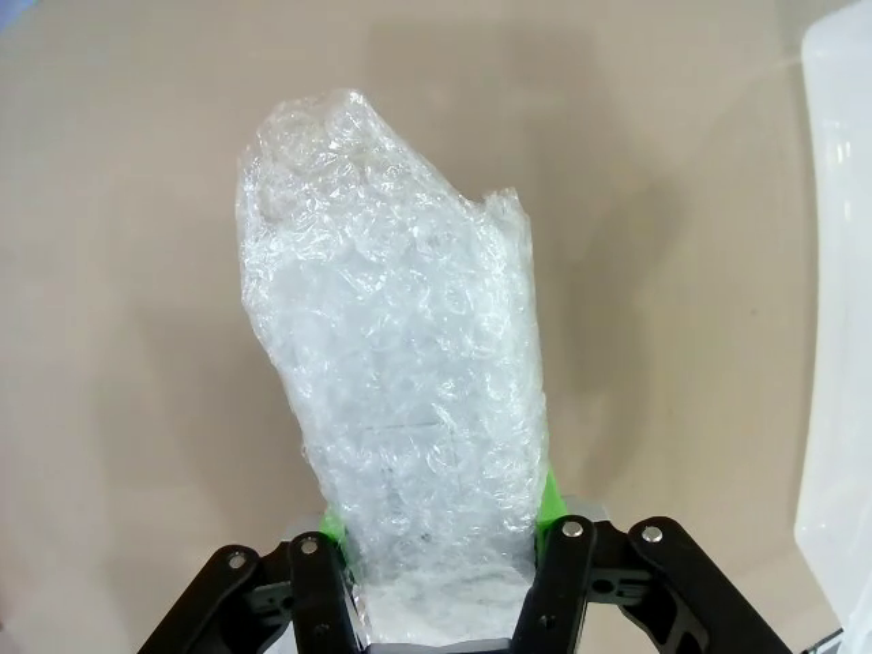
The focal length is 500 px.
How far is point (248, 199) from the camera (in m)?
0.11
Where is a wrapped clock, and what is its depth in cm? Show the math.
Location: (395, 353)
Opposite edges: (280, 377), (539, 355)
Apparent span = √((539 - 280)² + (377 - 355)²) = 260 px
Physical span ≈ 5.9 cm
Distance from the camera = focal length · physical span / apparent span = 500 · 5.9 / 260 = 11.3 cm
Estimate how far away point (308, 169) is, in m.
0.10
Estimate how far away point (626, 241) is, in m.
0.17
